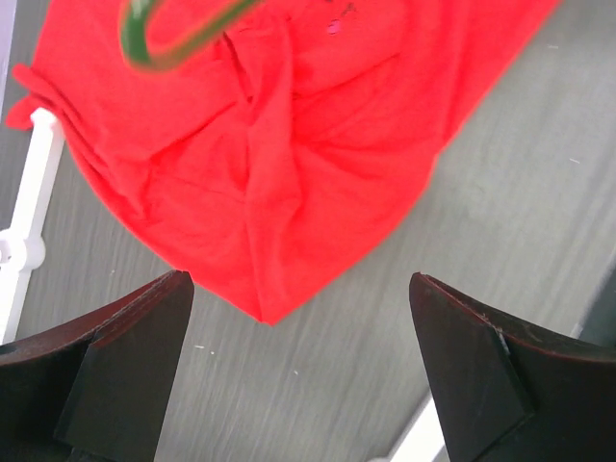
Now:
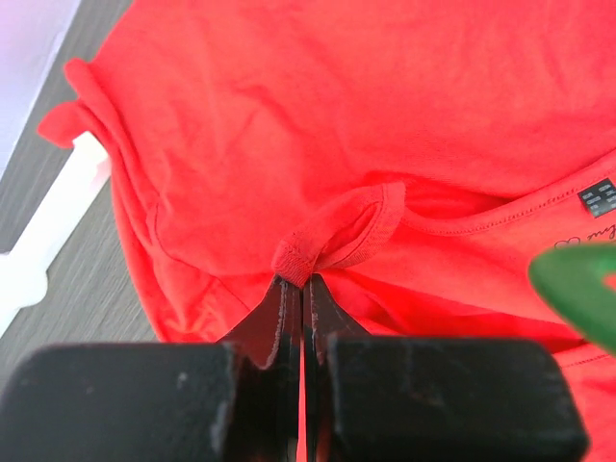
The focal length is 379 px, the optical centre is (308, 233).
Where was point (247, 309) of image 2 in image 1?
[179, 179]
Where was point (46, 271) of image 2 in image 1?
[41, 235]
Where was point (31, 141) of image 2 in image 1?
[5, 145]
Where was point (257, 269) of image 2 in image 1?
[171, 139]
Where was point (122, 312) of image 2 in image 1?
[102, 234]
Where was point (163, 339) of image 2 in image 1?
[133, 231]
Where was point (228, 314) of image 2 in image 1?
[169, 190]
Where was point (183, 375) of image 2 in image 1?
on the gripper
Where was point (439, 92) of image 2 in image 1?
out of view
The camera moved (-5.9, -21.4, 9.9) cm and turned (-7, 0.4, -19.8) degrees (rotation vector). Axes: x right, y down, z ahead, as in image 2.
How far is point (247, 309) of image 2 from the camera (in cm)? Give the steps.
Same point in image 1: (179, 179)
Lens distortion: small
Without the rotation = (179, 179) rotated by (7, -0.4, 19.8) degrees = (207, 88)
Parallax in y = 88 − 309 = -221 px
Pixels from centre = 88 − 233 = -145 px
Depth = (focal length × move down − pixels from centre × move ahead) / parallax = (379 × (-21.4) − (-145) × 9.9) / (-221) = (-8110.6 − (-1435.5)) / (-221) = -6675.1 / (-221) = 30.2 cm
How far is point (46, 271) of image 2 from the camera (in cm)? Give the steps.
Same point in image 1: (41, 235)
Lens distortion: small
Without the rotation = (41, 235) rotated by (7, -0.4, 19.8) degrees = (55, 95)
Parallax in y = 95 − 271 = -176 px
Pixels from centre = 95 − 233 = -138 px
Depth = (focal length × move down − pixels from centre × move ahead) / parallax = (379 × (-21.4) − (-138) × 9.9) / (-176) = (-8110.6 − (-1366.2)) / (-176) = -6744.4 / (-176) = 38.3 cm
